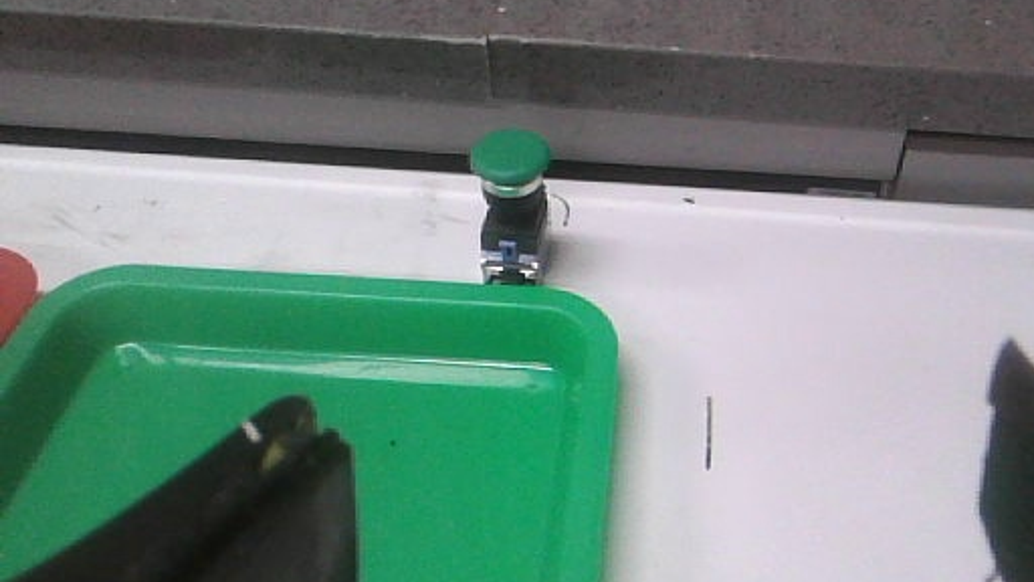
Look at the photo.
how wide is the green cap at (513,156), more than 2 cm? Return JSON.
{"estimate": true}
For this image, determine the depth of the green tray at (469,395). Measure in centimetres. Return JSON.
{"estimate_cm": 45.1}
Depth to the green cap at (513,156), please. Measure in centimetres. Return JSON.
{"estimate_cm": 46.8}
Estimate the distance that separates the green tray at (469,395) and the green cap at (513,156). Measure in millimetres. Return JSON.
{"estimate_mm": 111}
